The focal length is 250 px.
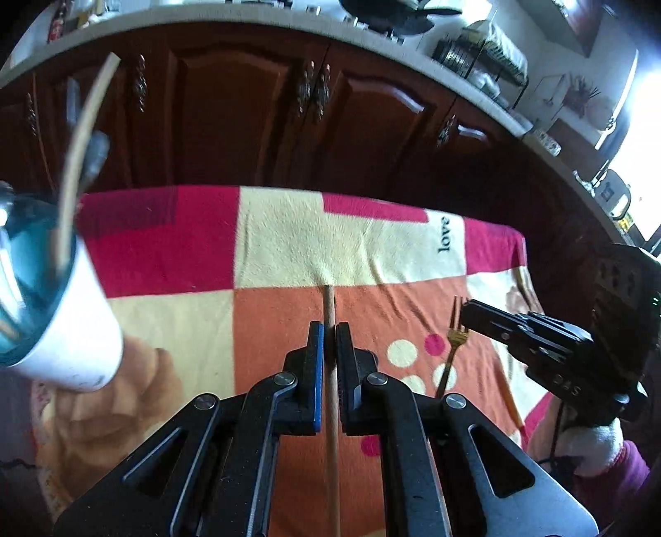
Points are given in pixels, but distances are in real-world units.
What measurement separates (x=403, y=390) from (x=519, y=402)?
1.118ft

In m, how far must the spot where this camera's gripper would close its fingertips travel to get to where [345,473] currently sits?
0.14

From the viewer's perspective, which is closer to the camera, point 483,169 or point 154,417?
point 154,417

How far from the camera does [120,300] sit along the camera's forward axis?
19.1cm

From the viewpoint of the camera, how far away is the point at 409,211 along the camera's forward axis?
13.11 inches

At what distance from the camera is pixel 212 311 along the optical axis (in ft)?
0.73

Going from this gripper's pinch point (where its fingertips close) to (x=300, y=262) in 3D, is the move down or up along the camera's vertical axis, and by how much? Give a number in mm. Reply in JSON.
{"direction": "up", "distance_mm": 43}

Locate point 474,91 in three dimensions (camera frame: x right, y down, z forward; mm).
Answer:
(430, -521, 515)

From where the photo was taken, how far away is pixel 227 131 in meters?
0.53

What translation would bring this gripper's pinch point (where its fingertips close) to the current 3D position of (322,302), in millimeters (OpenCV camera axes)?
(-4, -1, 136)

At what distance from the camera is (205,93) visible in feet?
1.42

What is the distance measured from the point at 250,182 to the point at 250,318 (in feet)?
1.83

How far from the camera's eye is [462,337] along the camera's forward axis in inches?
6.64

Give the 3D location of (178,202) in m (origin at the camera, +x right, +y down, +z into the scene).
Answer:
(-0.154, -0.070, 0.225)

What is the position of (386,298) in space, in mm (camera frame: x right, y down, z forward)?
(71, 34, 298)

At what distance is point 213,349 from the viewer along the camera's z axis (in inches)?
7.92

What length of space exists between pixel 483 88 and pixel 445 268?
1102mm

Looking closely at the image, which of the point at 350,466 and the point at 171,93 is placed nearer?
the point at 350,466

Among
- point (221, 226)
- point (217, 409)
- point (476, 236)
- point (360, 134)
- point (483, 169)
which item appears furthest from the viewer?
point (483, 169)

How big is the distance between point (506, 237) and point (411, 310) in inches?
12.59

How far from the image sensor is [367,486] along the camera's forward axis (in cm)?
16.0

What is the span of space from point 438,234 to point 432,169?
54.7 centimetres

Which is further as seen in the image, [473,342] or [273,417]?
[473,342]

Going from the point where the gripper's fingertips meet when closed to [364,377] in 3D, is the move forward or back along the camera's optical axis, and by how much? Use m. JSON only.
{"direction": "back", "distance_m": 0.046}

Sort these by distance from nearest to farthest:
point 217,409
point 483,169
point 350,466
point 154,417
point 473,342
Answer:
point 217,409
point 154,417
point 350,466
point 473,342
point 483,169

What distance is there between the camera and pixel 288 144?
61.1 centimetres

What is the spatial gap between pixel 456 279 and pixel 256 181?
0.58m
